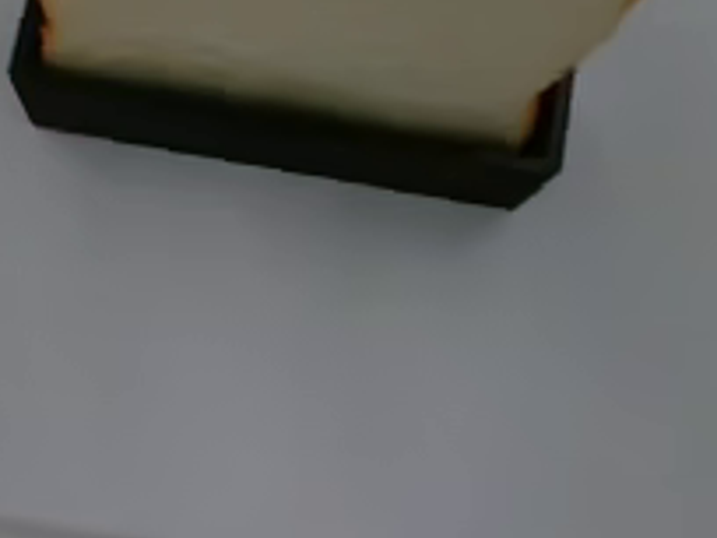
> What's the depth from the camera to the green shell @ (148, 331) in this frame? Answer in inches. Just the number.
can't see any green shell
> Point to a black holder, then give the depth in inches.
(282, 142), 9.4 inches
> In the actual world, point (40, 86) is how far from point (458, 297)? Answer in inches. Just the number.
4.2
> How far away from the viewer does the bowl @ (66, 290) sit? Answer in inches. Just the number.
bowl not visible
